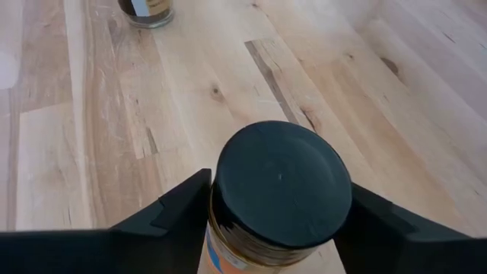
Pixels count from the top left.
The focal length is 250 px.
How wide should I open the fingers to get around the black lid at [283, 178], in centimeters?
4.2 cm.

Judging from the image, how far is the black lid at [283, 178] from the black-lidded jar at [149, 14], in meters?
0.264 m.

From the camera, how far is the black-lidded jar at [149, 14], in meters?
0.263 m.

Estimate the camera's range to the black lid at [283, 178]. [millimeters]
75 mm.

